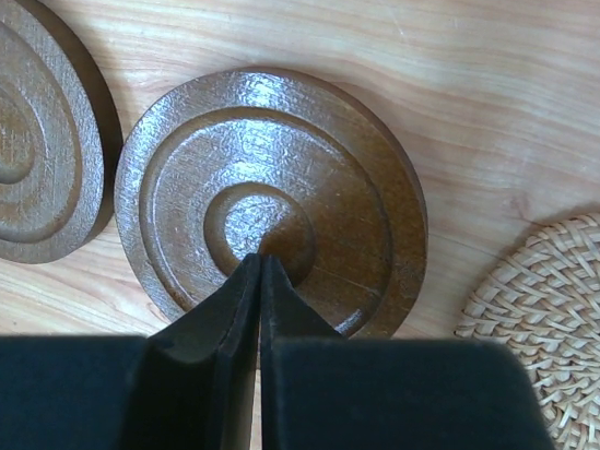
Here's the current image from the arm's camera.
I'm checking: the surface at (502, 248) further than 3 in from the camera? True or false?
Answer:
true
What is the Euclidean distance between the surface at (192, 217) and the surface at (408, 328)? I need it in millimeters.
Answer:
about 84 mm
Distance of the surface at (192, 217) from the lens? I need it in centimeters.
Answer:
about 14.7 cm
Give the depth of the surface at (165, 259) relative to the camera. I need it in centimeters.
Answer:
about 15.7 cm
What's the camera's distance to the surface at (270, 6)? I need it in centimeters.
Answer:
about 11.9 cm
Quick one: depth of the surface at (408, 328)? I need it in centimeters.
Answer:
about 15.1 cm
